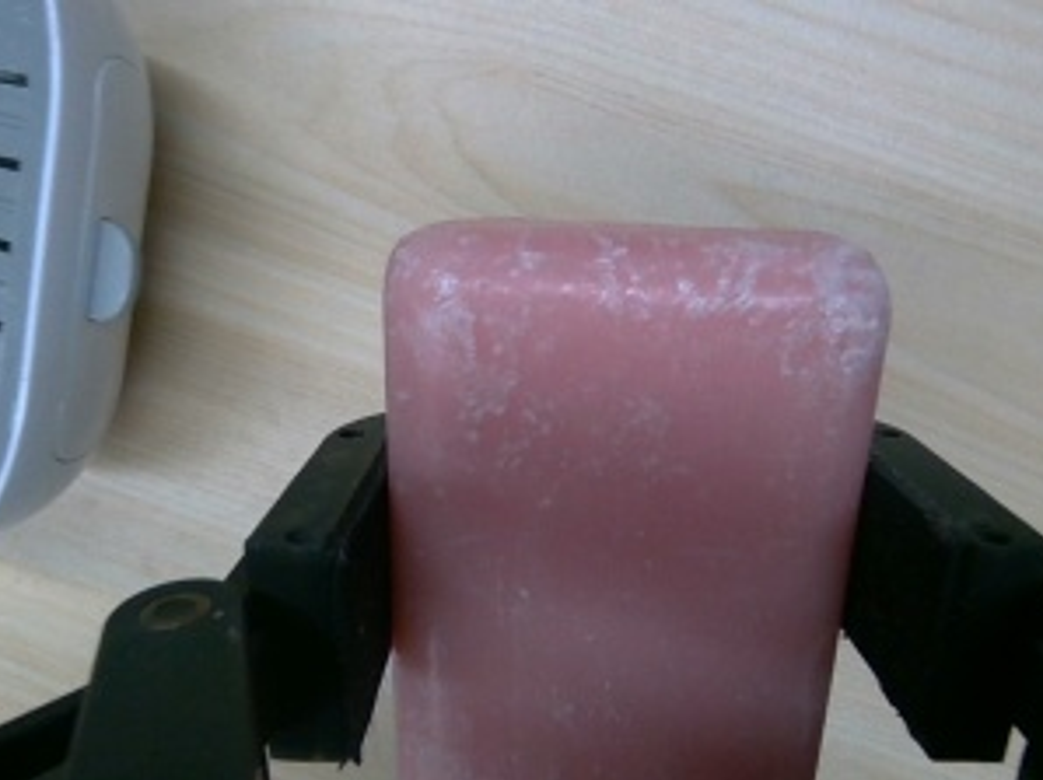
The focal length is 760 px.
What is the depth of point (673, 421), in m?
0.07
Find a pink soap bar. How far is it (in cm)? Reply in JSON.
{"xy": [635, 365], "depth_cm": 6.7}
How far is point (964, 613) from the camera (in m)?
0.07
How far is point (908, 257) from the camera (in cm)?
18.1
